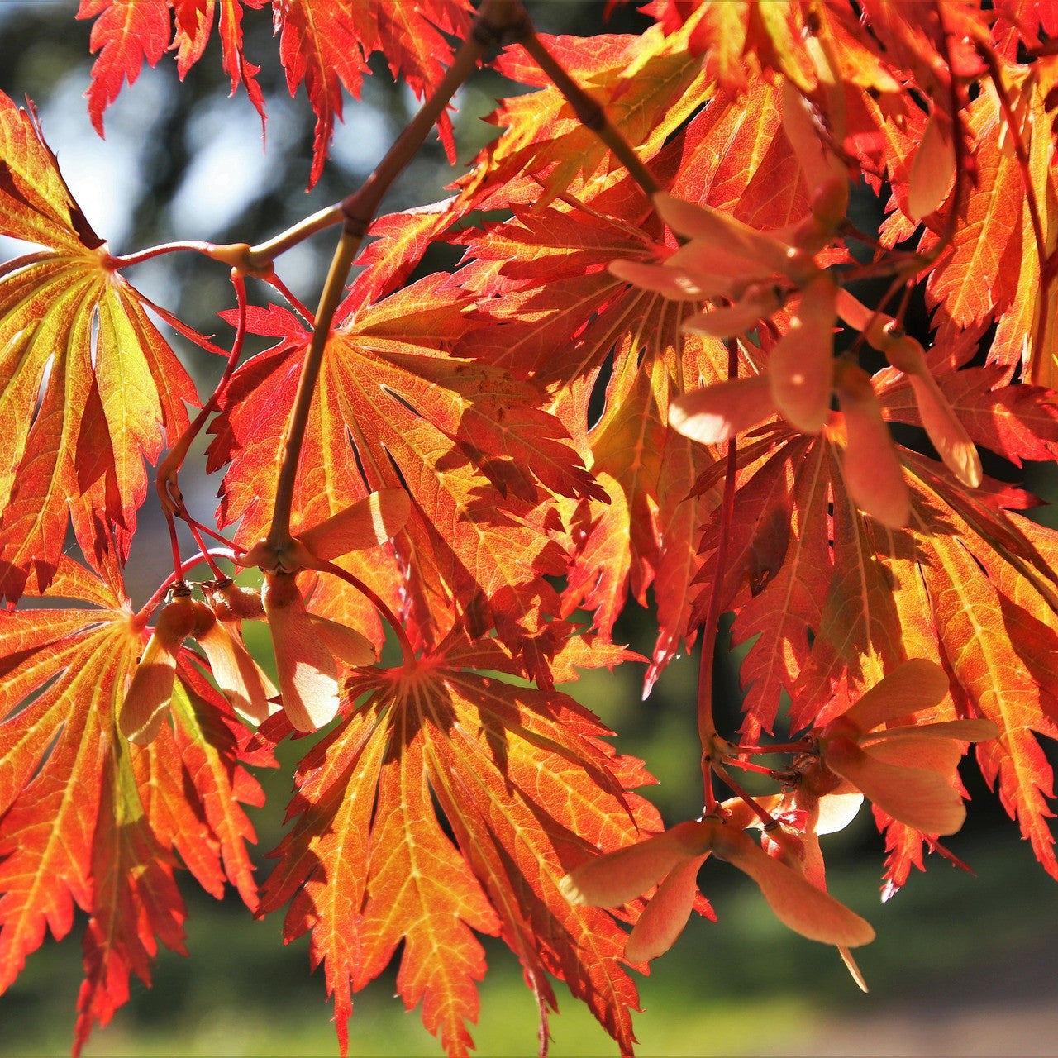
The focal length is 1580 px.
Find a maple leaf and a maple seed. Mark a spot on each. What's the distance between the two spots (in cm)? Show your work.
Maple leaf: pixel (414, 449), depth ≈ 29.2 cm
Maple seed: pixel (679, 860), depth ≈ 23.3 cm
Difference across the image ≈ 7.7 cm
Depth difference = 29.2 − 23.3 = 5.9 cm
Straight-line distance = √(difference across the image² + depth difference²) = √(7.7² + 5.9²) = 9.7 cm
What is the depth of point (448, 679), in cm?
30.7
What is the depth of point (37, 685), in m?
0.314
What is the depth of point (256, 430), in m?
0.300
